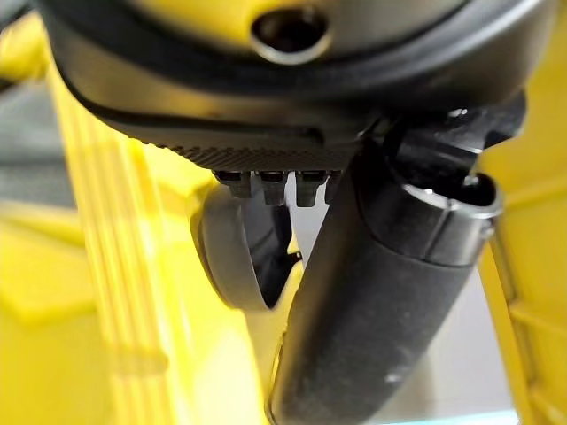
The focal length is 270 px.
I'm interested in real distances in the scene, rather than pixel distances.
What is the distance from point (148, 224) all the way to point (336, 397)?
0.503ft

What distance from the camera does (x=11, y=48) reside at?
0.21 meters

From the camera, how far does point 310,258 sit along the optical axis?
0.08 metres

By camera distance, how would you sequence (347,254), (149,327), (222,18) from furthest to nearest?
(149,327)
(347,254)
(222,18)

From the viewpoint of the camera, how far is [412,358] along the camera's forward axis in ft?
0.24

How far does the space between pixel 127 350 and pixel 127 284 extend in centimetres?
4.5

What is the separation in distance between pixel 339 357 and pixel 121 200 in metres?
0.17

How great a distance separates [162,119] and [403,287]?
6.3cm

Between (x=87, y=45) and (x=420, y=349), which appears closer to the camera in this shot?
(x=87, y=45)

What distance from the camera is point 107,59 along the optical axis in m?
0.04

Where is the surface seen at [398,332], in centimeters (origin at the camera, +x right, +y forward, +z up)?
(2.7, 6.9, -2.8)

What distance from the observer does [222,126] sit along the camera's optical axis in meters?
0.05

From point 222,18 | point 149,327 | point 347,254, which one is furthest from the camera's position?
point 149,327

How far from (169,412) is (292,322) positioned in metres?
0.14

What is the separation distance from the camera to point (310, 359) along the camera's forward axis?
0.261 feet

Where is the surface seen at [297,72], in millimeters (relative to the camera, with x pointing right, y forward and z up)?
(0, 45, 25)

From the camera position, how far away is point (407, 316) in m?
0.07

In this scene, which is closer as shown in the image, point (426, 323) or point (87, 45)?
point (87, 45)

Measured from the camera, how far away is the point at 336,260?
0.219 feet

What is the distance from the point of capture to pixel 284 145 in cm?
6.2

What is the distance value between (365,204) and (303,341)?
48 mm

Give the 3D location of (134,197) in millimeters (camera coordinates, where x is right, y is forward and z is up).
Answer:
(-105, 175, 17)

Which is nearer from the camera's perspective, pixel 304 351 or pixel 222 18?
pixel 222 18
